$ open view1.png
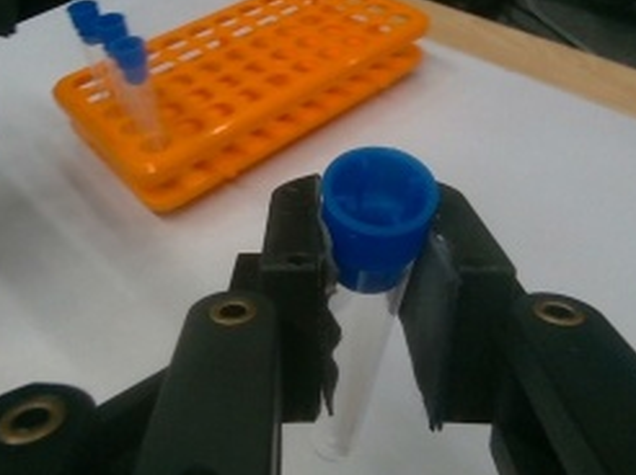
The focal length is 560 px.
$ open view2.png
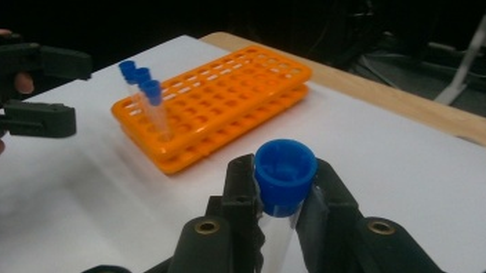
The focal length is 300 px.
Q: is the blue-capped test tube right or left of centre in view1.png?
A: left
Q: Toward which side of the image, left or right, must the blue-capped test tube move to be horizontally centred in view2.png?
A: right
